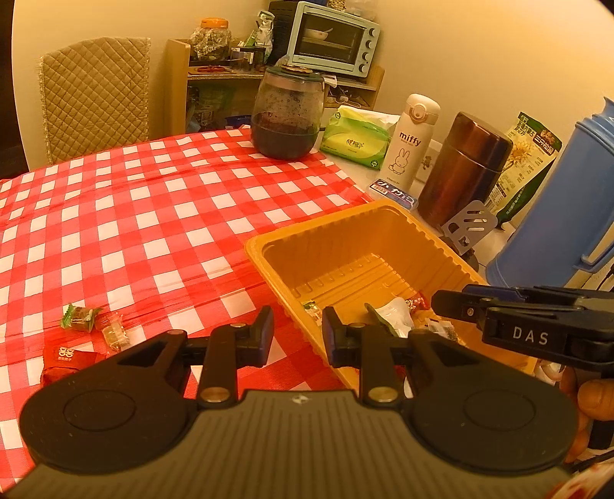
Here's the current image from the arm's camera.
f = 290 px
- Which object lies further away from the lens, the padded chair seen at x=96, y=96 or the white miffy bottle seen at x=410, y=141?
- My answer is the padded chair.
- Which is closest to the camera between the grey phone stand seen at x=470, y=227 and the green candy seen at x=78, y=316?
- The green candy.
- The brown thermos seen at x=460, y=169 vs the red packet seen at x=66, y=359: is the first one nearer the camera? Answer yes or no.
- No.
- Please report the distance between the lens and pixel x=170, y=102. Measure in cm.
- 95.8 cm, roughly.
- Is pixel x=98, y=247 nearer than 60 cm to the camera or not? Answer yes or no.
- Yes.
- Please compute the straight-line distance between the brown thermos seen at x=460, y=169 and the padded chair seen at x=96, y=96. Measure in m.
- It comes to 1.096 m.
